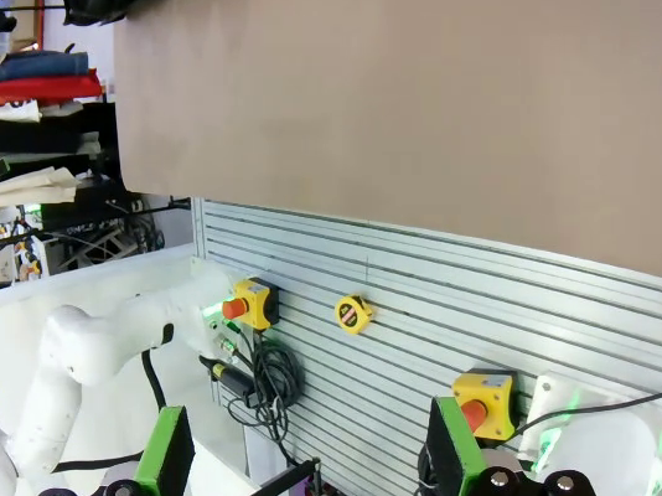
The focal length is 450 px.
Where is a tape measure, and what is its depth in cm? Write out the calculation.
Pixel: (353, 314)
Endpoints: (339, 301), (365, 326)
Size in pixels = √((365 − 339)² + (326 − 301)²) = 36 px
Physical size ≈ 5.9 cm
Distance from the camera = focal length × physical size / size in pixels = 450 × 5.9 / 36 = 73.8 cm
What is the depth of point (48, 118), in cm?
149.7
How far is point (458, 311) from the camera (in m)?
0.588
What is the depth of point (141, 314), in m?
0.836
